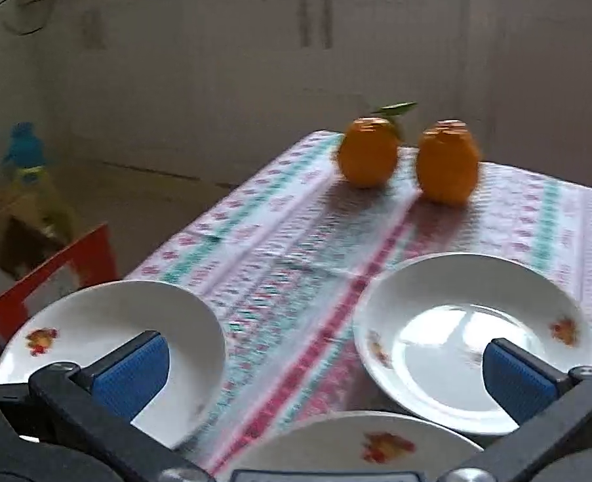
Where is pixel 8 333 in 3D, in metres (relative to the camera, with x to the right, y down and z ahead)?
(-0.538, 0.175, 0.786)

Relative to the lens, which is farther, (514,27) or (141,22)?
(141,22)

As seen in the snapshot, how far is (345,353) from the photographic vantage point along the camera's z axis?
0.362 m

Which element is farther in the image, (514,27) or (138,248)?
(138,248)

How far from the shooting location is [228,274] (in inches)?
17.66

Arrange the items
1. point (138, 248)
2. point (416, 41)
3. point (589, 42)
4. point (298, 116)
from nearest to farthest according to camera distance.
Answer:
point (589, 42) → point (416, 41) → point (298, 116) → point (138, 248)

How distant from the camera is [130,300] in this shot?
0.389 metres

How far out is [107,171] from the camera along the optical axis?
1780 millimetres

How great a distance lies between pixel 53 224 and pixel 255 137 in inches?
25.45

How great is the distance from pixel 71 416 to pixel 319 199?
48.9 cm

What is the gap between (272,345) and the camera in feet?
1.226

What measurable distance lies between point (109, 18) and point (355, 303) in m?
1.430

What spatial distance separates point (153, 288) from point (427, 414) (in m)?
0.234

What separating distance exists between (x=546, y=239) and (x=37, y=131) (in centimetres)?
179.0

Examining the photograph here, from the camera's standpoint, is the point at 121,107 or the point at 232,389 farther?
the point at 121,107

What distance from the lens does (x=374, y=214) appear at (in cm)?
52.1

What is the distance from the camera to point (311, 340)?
0.376 m

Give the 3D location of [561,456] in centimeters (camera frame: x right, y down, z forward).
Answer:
(4.2, 3.5, 6.5)

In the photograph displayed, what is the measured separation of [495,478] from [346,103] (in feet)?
4.056

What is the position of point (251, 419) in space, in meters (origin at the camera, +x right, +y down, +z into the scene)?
(-0.031, 0.121, 0.316)

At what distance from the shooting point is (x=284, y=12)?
1.162 meters

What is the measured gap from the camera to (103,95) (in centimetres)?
160.0

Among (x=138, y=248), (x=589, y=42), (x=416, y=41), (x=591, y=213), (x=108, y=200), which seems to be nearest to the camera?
(x=591, y=213)
